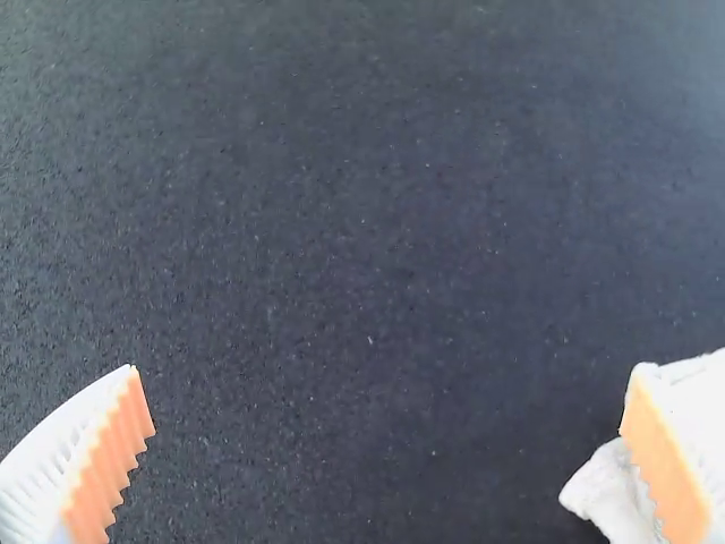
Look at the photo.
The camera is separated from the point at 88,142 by 24.8 cm.
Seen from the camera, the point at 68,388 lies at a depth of 19.5 cm.
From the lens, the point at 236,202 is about 24.9 cm away.
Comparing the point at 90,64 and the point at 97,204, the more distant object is the point at 90,64.
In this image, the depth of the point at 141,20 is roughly 29.5 cm.
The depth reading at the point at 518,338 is 24.8 cm.
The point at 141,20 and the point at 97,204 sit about 13.1 cm from each other.
